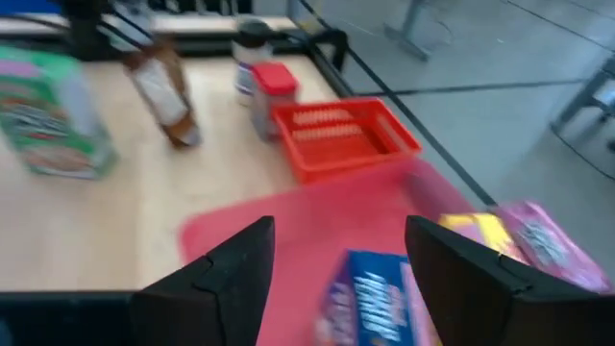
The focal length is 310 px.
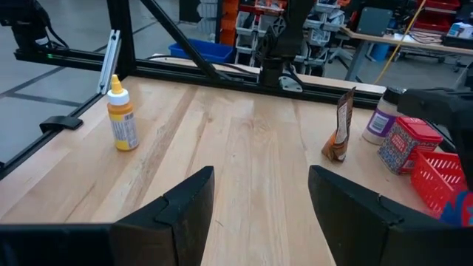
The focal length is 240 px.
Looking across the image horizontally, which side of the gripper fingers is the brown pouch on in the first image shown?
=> left
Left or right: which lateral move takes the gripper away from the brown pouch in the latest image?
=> left
